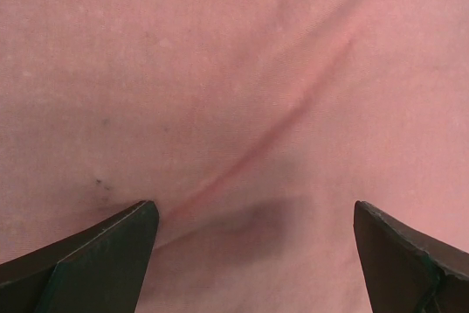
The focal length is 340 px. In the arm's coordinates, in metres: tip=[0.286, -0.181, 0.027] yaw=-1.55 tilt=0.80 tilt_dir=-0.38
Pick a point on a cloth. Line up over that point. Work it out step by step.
Cloth: at (255, 86)
Spot straight below the gripper: (238, 197)
Gap right in the image ≈ 0.008 m
Gap up in the image ≈ 0.054 m
Image right, in the arm's axes = (cos(yaw), sin(yaw)) = (cos(-1.55), sin(-1.55)) = (0.021, -1.000)
Image up, in the arm's axes = (-sin(yaw), cos(yaw)) = (1.000, 0.021)
Move = gap right · image right + gap up · image up = 0.008 · (0.021, -1.000) + 0.054 · (1.000, 0.021) = (0.054, -0.007) m
Goal = tip + move = (0.286, -0.181) + (0.054, -0.007) = (0.340, -0.188) m
Length of the move = √(0.054² + (-0.007)²) = 0.054 m
Already lined up (within 0.02 m)? 0.054 ≥ 0.02, so no
